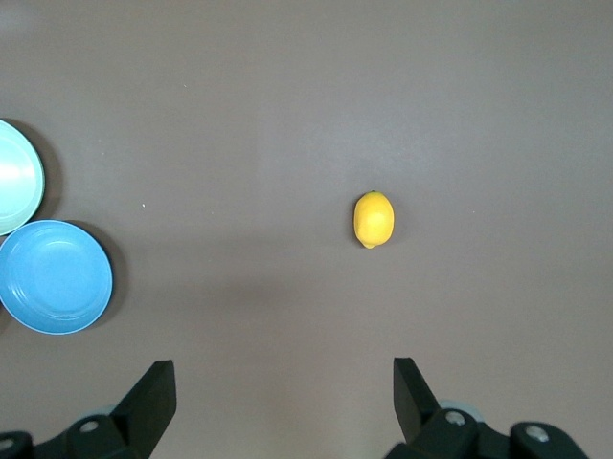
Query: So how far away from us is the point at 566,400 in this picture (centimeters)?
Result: approx. 66.7cm
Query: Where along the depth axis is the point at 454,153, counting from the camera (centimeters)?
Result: approx. 61.5cm
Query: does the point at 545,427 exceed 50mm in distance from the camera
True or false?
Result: true
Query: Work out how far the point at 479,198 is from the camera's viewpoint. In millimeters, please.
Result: approx. 624mm
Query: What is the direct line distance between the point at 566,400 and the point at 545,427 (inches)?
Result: approx. 29.4in
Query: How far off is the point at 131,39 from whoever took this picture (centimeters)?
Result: approx. 59.7cm
